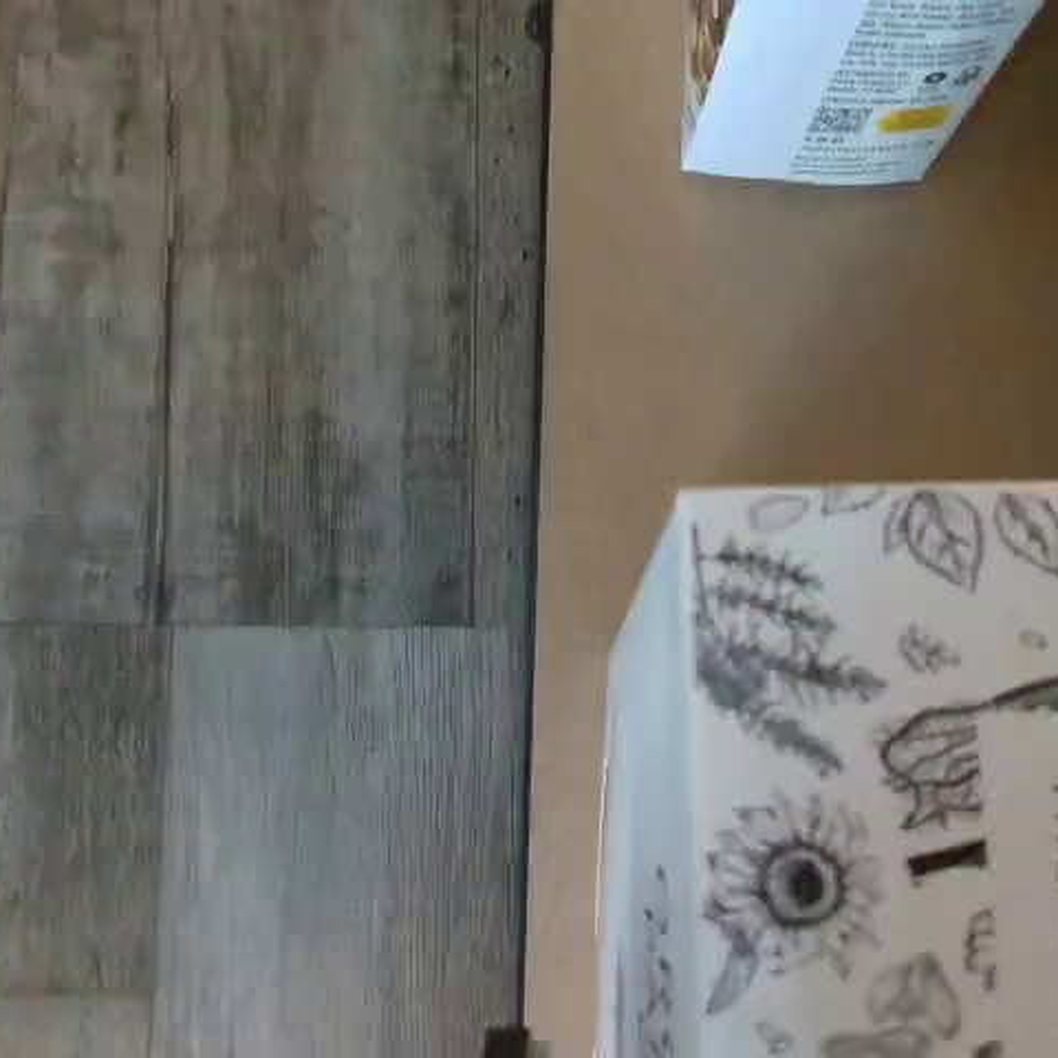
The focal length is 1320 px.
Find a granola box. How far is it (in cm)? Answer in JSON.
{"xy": [805, 89], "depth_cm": 27.1}
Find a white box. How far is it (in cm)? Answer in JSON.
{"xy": [942, 776], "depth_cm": 11.4}
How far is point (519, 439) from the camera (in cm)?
38.1
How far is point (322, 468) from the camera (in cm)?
37.7
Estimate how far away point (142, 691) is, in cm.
36.4
